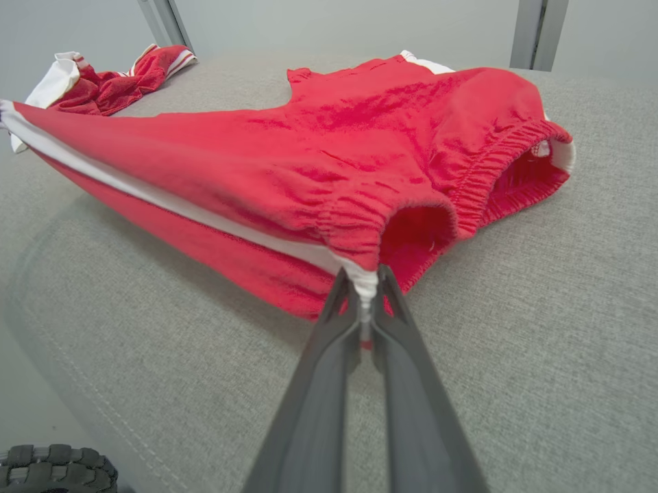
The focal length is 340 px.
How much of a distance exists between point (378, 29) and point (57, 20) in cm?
74.3

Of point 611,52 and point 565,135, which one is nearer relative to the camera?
point 565,135

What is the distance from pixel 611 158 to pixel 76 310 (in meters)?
0.35

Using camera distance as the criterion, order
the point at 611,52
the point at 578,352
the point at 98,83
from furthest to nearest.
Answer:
the point at 611,52
the point at 98,83
the point at 578,352

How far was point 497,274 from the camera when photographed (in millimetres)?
161

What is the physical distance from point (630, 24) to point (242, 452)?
73.0cm

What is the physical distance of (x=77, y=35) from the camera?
2.738ft

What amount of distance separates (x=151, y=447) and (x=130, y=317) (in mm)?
77

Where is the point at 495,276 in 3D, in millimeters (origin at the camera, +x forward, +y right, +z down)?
(160, 82, 15)

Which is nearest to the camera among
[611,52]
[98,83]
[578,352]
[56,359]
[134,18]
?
[578,352]

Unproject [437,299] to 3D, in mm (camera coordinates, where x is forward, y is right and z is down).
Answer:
(160, 52, 26)

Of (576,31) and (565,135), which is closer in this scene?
(565,135)

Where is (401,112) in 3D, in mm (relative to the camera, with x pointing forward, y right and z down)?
(262, 57, -105)

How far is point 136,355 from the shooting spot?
0.18 meters

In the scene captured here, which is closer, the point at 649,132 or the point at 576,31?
the point at 649,132

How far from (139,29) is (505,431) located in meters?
1.22

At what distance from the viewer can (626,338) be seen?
0.427 ft

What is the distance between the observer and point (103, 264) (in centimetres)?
23.7

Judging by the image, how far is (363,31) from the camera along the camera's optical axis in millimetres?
723

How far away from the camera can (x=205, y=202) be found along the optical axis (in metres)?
0.15

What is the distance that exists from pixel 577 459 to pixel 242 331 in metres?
0.15

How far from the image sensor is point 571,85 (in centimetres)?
28.6

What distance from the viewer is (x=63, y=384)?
189 mm
